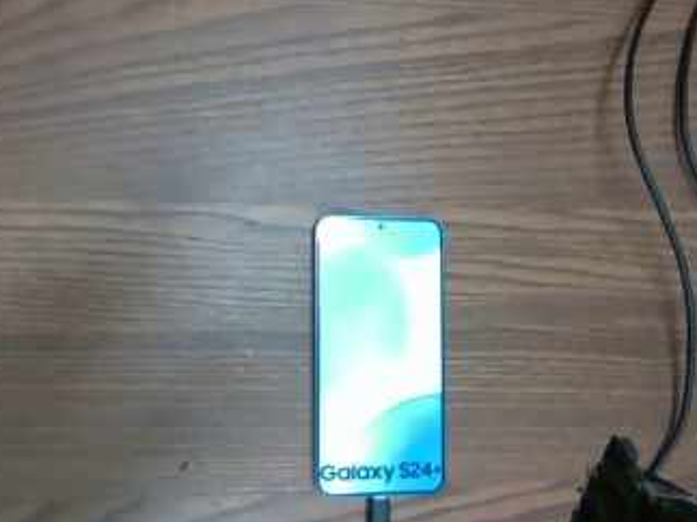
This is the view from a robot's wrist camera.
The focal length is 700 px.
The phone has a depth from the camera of 0.399 meters.
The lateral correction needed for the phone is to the right.
